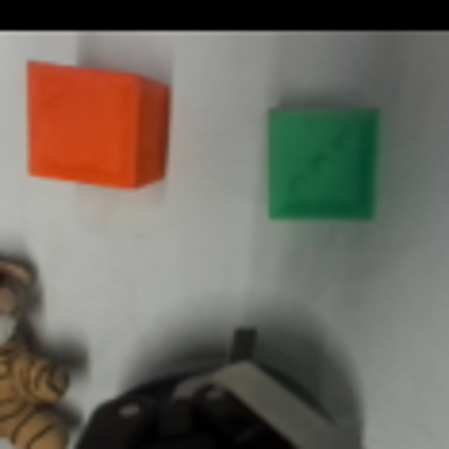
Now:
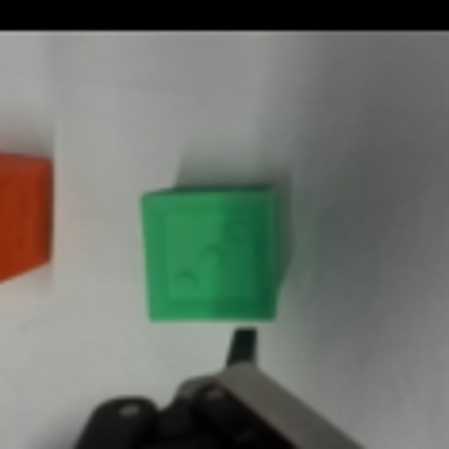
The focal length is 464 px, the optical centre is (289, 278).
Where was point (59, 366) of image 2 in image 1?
[167, 270]
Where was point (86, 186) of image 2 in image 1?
[198, 110]
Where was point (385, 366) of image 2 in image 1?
[448, 275]
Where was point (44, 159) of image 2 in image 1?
[163, 85]
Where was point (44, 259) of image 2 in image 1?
[160, 175]
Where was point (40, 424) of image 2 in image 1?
[149, 320]
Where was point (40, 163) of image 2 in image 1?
[162, 87]
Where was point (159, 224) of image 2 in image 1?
[281, 135]
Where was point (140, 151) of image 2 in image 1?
[246, 80]
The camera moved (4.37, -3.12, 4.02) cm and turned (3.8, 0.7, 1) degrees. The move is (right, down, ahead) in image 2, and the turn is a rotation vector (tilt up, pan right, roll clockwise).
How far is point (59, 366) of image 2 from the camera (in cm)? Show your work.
Match in image 1: (167, 270)
Lens distortion: small
With the camera's turn undone = (167, 270) rotated by (-3.8, -0.7, -1) degrees = (161, 303)
Shift in x = 161 - 59 = 102 px
Pixels from centre = 161 - 289 = -128 px
Depth = (focal length × move right - pixels from centre × move ahead) / shift = (464 × 4.37 - (-128) × 4.02) / 102 = (2027.68 - (-514.56)) / 102 = 2542.24 / 102 = 24.9 cm
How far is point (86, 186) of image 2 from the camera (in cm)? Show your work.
Match in image 1: (198, 110)
Lens distortion: small
With the camera's turn undone = (198, 110) rotated by (-3.8, -0.7, -1) degrees = (191, 145)
Shift in x = 191 - 86 = 105 px
Pixels from centre = 191 - 289 = -98 px
Depth = (focal length × move right - pixels from centre × move ahead) / shift = (464 × 4.37 - (-98) × 4.02) / 105 = (2027.68 - (-393.96)) / 105 = 2421.64 / 105 = 23.1 cm
